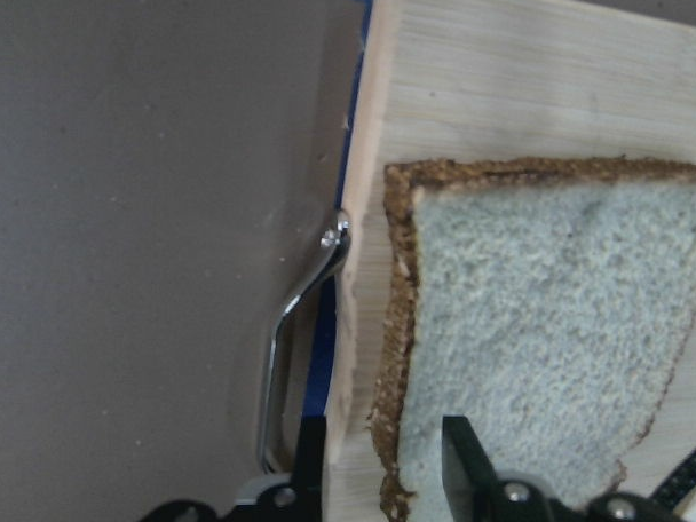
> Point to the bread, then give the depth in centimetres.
(x=527, y=348), 15.9 cm
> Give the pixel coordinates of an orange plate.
This image doesn't seem to have an orange plate in it.
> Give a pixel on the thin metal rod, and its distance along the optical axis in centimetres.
(x=273, y=350), 16.2 cm
